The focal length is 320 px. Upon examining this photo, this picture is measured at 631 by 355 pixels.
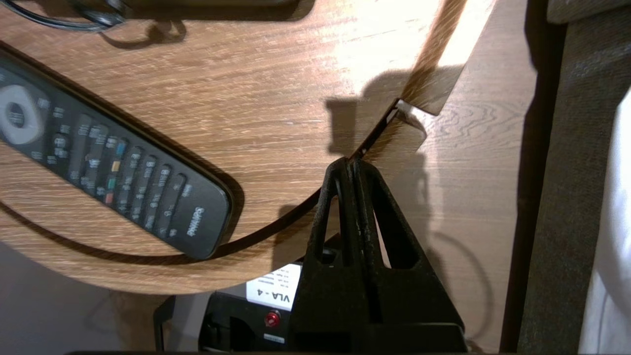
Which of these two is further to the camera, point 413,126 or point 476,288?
point 476,288

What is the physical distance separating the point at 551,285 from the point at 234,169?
548mm

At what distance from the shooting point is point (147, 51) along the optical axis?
171 mm

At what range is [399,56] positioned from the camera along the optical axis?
0.444 ft

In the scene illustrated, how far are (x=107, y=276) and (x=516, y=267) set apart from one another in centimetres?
76.8

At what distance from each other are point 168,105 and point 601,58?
0.51 m

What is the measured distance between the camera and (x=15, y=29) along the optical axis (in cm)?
18.6

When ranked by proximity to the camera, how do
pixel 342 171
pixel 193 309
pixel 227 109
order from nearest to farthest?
pixel 342 171, pixel 227 109, pixel 193 309

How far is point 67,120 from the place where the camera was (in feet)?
0.56

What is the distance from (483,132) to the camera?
0.66m

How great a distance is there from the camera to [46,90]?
169 millimetres

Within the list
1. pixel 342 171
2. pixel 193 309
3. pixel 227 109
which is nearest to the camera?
pixel 342 171

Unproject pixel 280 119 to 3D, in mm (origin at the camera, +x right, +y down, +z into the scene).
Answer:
(-17, -29, 155)

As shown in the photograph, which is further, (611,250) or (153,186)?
(611,250)

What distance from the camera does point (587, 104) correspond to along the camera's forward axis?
0.42 m

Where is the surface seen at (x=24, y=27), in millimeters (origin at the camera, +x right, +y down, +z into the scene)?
(-171, -88, 185)

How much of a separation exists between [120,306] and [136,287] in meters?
1.04

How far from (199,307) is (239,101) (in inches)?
23.61

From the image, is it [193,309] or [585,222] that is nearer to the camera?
[585,222]

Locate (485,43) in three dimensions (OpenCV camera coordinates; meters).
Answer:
(0.339, -0.269, 0.627)

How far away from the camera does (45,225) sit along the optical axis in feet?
0.72

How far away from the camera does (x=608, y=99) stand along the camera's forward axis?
0.38 m

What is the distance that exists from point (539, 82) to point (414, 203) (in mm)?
344
